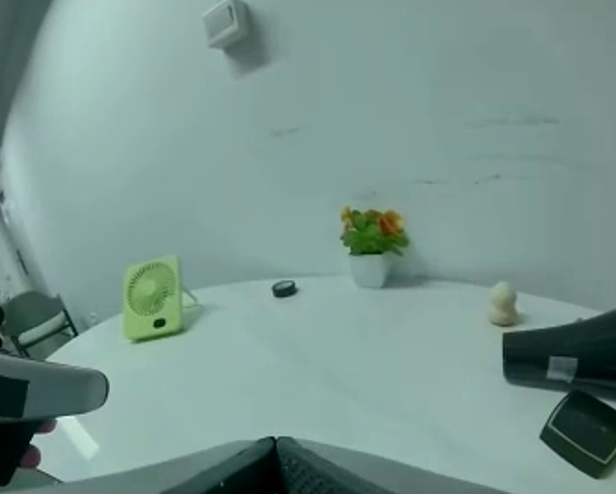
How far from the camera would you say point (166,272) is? ~53.3 centimetres
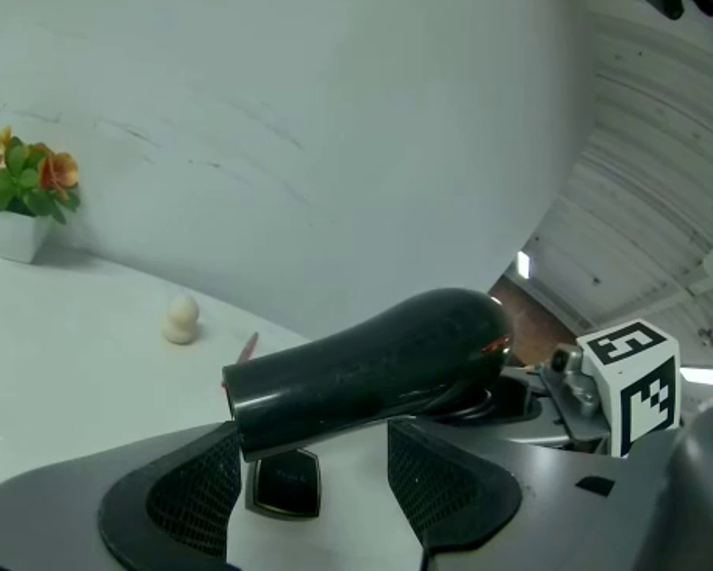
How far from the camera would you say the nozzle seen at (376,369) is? ~10.0 centimetres
